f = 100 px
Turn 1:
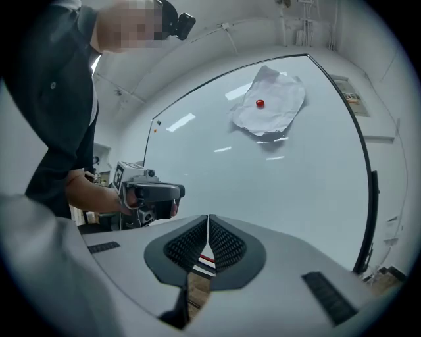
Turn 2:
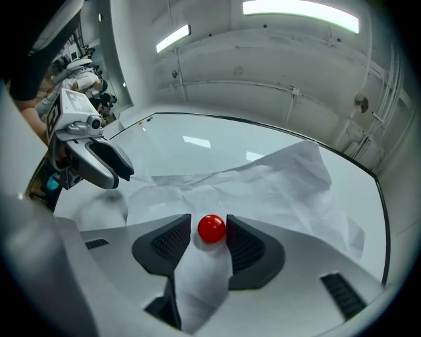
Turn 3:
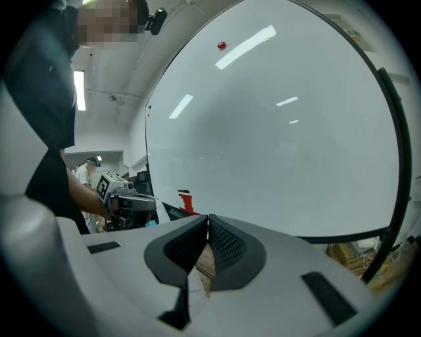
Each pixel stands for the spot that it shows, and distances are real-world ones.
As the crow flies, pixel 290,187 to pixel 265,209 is 3.1 inches.
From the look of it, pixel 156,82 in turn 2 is 98.3 inches from the camera.
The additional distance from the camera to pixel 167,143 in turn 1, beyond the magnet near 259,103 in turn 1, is 10.7 inches.
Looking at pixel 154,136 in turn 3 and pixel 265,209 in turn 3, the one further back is pixel 154,136 in turn 3.
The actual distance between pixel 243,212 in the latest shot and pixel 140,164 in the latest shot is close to 122.2 inches.
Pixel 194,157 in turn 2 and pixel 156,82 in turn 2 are 160.1 inches apart.
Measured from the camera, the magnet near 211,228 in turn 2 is 4.0 inches away.
